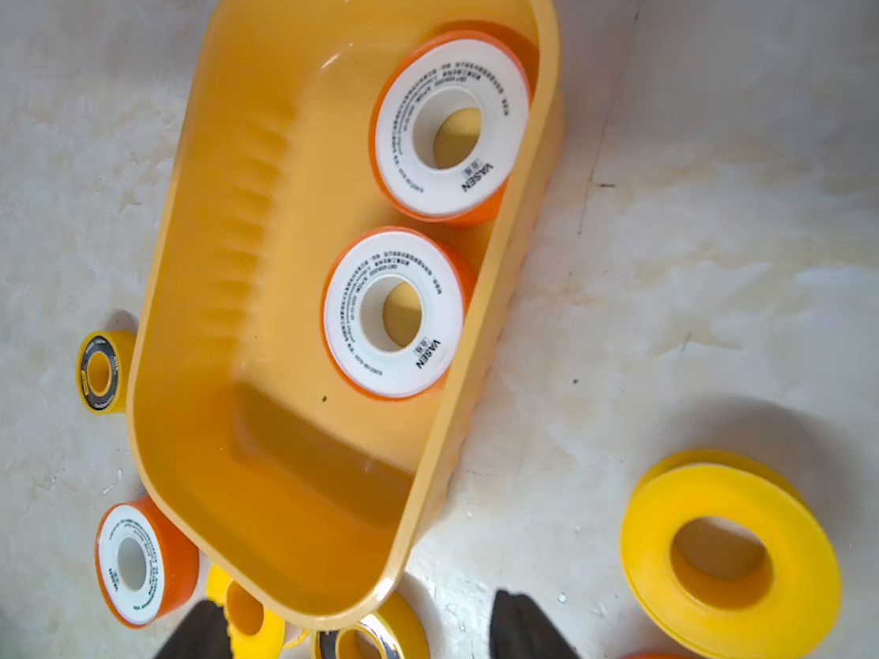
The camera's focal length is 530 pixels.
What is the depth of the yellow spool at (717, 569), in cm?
16.2
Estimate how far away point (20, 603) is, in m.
0.458
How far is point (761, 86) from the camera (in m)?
0.186
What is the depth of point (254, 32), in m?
0.253
